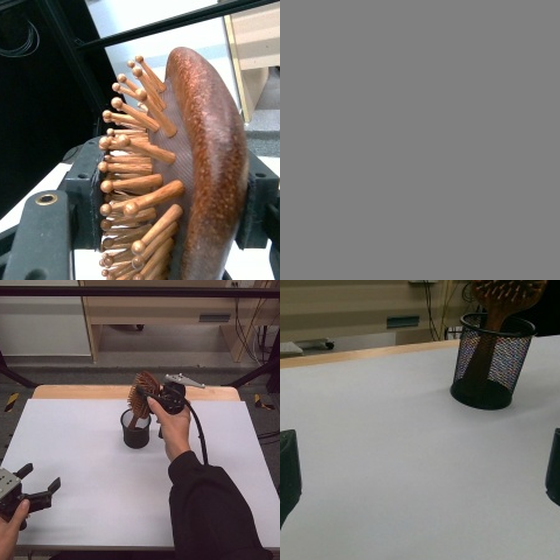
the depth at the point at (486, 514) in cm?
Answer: 21.8
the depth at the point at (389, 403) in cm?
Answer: 34.4
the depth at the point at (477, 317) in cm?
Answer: 36.4
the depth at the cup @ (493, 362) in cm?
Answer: 32.5
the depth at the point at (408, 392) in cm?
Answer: 37.5
